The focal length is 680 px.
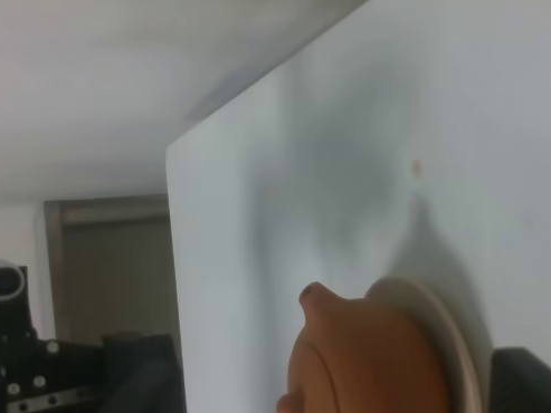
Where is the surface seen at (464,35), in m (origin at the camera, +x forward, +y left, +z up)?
(0.338, -0.094, 0.086)

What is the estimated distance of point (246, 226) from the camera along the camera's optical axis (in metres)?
0.62

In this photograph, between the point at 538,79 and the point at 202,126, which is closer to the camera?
the point at 538,79

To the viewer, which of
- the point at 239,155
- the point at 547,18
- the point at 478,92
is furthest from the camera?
the point at 239,155

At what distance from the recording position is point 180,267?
0.85 m

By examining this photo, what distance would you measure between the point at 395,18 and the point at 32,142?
1.520 ft

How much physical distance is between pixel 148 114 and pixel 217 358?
0.846 ft

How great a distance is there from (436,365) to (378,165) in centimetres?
13.9

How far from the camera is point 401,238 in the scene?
1.284ft

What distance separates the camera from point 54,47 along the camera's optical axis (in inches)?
19.17

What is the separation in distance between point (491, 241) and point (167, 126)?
1.511ft

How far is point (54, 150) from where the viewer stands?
76.4cm

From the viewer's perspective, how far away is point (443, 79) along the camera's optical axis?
1.166 feet

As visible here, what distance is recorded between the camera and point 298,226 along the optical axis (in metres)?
0.51

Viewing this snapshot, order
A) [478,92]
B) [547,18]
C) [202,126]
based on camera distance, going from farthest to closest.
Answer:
[202,126], [478,92], [547,18]

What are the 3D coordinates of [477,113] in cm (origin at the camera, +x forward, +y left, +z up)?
(33.0, -9.9, 4.6)

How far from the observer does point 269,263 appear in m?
0.56

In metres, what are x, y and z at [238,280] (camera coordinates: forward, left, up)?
(0.644, 0.035, -0.070)

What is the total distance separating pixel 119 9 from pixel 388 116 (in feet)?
0.60

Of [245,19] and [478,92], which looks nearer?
[478,92]

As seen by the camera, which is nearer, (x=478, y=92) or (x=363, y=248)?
(x=478, y=92)

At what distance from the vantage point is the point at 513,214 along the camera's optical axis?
0.31 metres

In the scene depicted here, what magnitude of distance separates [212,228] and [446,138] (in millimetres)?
404
